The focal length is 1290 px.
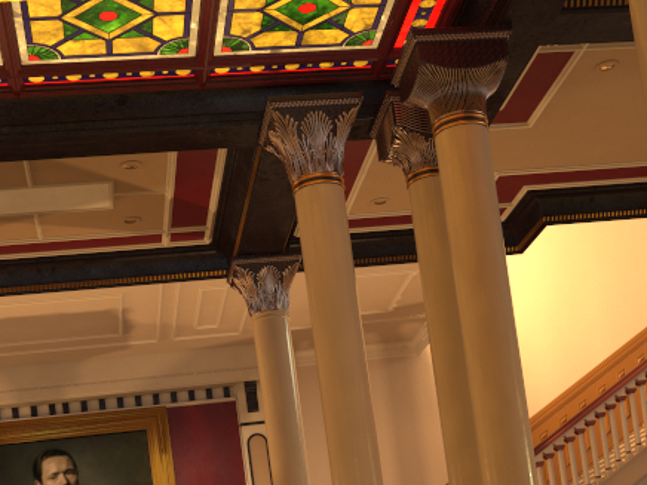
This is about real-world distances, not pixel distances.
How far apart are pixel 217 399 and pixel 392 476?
8.44ft

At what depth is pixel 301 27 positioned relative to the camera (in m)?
9.11

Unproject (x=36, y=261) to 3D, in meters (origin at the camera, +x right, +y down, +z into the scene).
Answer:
(-2.68, 0.21, 12.48)

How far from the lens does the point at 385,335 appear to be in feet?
57.1

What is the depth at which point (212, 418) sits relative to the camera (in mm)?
16882

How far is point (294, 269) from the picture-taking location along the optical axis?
40.7 ft

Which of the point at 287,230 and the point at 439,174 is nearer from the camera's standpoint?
the point at 439,174

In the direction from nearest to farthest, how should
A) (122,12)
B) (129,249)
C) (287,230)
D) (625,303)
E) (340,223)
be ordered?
(122,12), (340,223), (287,230), (129,249), (625,303)

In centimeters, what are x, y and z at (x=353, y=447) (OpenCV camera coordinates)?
(21, 136, 873)

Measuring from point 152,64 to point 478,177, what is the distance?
92.9 inches

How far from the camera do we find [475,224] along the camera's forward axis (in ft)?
27.9

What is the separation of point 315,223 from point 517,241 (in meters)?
4.60

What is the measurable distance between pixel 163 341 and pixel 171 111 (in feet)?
23.0

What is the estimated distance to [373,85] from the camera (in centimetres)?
986

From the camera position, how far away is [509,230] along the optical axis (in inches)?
527

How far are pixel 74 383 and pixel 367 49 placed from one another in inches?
325

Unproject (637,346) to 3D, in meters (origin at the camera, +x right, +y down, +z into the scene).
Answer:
(4.45, 1.43, 18.34)

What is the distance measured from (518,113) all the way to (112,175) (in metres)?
3.32

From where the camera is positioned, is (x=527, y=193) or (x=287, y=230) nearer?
(x=287, y=230)

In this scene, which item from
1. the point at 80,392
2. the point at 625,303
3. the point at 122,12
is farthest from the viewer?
the point at 625,303

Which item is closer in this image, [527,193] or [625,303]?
[527,193]

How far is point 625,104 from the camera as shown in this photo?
11.0 metres

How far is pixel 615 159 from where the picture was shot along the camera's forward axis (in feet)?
39.9
